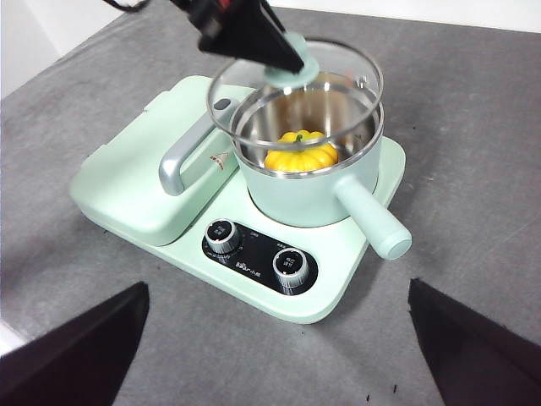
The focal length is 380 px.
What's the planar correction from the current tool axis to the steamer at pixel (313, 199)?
right: 3cm / down: 6cm
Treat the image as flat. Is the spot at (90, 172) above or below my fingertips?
above
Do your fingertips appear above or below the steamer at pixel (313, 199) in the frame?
below
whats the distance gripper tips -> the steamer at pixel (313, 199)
around 25cm
